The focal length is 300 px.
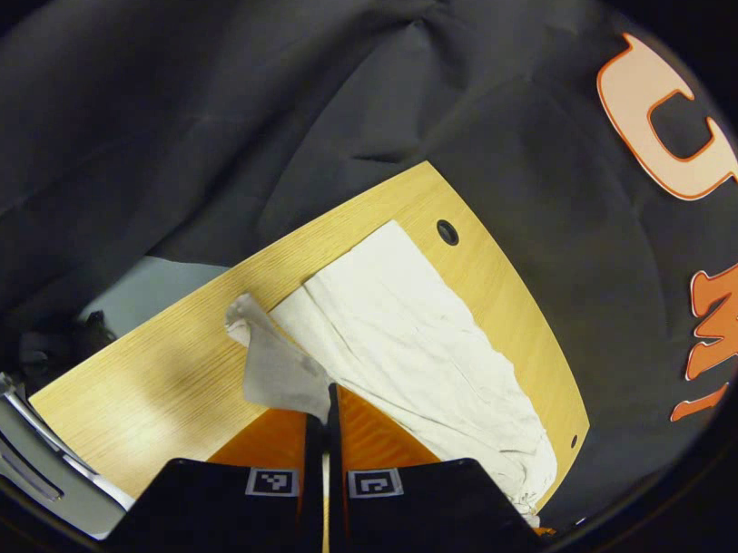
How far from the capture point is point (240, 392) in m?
0.232

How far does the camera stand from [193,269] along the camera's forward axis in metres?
0.801

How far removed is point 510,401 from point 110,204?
812 mm

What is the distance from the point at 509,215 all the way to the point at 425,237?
0.665ft

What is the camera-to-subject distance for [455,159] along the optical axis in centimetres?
49.6

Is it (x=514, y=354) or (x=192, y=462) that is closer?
(x=192, y=462)

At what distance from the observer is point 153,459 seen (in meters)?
0.158

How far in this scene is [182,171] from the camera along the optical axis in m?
0.441

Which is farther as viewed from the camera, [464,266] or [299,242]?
[464,266]

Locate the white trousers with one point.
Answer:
[410,344]

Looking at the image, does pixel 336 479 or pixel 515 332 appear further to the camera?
pixel 515 332

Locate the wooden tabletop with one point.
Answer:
(161, 380)

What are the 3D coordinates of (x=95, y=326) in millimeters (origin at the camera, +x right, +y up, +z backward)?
(-798, -187, -565)

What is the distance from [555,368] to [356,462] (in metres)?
0.609

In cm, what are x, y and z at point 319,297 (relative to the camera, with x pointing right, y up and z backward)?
(-5.5, -2.7, -31.7)

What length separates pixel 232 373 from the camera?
0.235 metres

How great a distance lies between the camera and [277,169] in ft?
1.759

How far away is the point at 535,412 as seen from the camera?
42.0 centimetres

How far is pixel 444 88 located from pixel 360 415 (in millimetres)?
487
